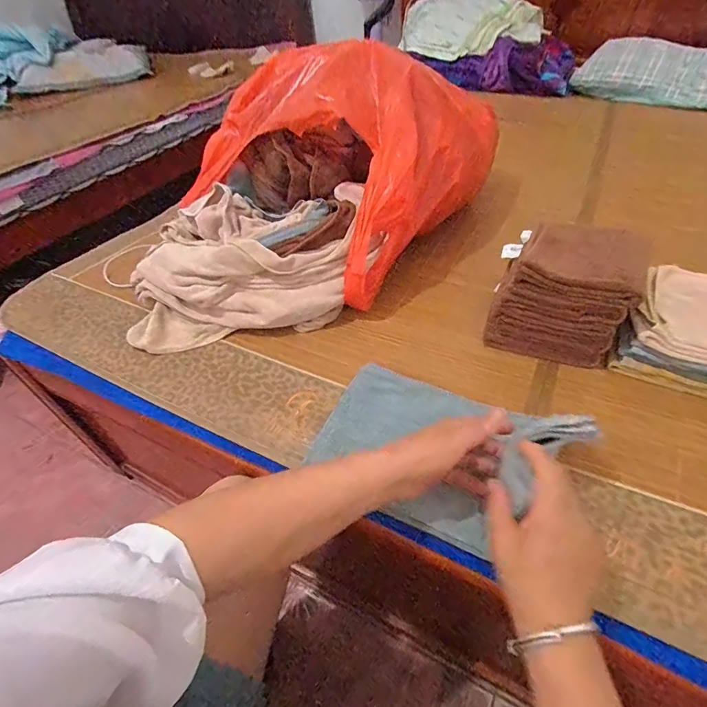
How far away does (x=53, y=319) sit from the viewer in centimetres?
69.0

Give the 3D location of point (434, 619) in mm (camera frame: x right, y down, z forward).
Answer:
(149, 489, 734)

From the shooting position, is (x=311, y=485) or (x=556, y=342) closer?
(x=311, y=485)

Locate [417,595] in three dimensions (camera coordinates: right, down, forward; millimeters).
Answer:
(122, 460, 759)

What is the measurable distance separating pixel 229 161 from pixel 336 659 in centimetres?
92.0

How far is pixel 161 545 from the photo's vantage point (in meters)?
0.31

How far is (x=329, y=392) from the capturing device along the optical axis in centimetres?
54.6

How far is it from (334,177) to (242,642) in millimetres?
690

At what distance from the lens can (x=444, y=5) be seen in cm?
148.6

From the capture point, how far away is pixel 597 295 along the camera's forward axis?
0.46 m

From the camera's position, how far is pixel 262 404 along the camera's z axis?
54.3cm

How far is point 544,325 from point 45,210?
160.6 cm

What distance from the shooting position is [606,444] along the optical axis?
1.483 feet

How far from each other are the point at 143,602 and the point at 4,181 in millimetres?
1392

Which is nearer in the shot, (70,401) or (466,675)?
(466,675)

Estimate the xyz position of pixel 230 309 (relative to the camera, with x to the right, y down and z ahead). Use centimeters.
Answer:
(-18.2, -6.5, 59.1)

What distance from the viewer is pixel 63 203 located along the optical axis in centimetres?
146.8

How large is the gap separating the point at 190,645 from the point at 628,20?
2.12 metres

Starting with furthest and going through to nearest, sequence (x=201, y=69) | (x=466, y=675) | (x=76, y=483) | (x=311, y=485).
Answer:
1. (x=201, y=69)
2. (x=76, y=483)
3. (x=466, y=675)
4. (x=311, y=485)

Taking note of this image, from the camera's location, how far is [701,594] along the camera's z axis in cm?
35.2

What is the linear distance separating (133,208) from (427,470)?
1.99 meters

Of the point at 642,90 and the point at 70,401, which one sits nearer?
the point at 70,401

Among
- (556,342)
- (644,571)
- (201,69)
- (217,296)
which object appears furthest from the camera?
(201,69)
